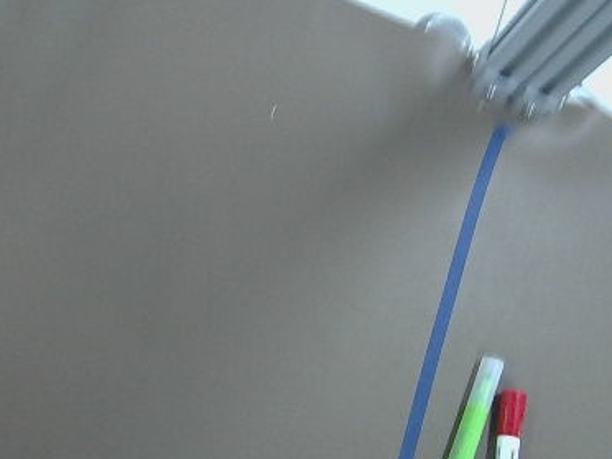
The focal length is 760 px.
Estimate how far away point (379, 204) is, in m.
0.54
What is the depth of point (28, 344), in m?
0.46
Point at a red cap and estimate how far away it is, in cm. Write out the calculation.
Pixel: (514, 398)
Edge pixels: (513, 390), (513, 435)
Apparent span = 435 - 390 = 45 px
Real span ≈ 2.9 cm
Depth = focal length × real span / apparent span = 760 × 2.9 / 45 = 49.0 cm
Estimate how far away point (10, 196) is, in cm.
48.4
